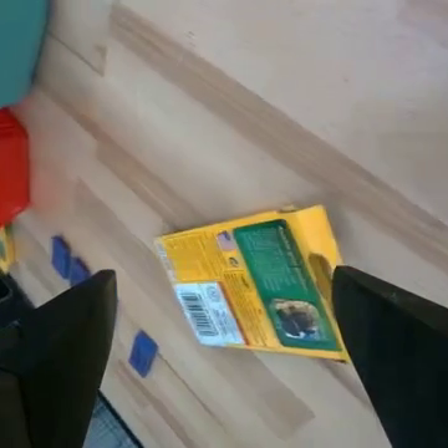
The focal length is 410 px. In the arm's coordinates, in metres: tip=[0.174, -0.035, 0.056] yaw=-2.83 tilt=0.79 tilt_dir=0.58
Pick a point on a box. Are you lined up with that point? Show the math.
Box: at (250, 265)
Going straight down, the gripper lands at: (349, 206)
Error right in the image: about -0.034 m
Error up in the image: about -0.041 m
Image right, in the arm's axes = (cos(yaw), sin(yaw)) = (cos(-2.83), sin(-2.83)) = (-0.952, -0.307)
Image up, in the arm's axes = (-sin(yaw), cos(yaw)) = (0.307, -0.952)
Move = error right * image right + error up * image up = -0.034 * (-0.952, -0.307) + (-0.041) * (0.307, -0.952) = (0.020, 0.049) m
New position = tip + move = (0.174, -0.035) + (0.020, 0.049) = (0.194, 0.014) m
Distance to move = sqrt(0.020^2 + 0.049^2) = 0.053 m
Lined up (within 0.02 m)? 0.053 >= 0.02, so no
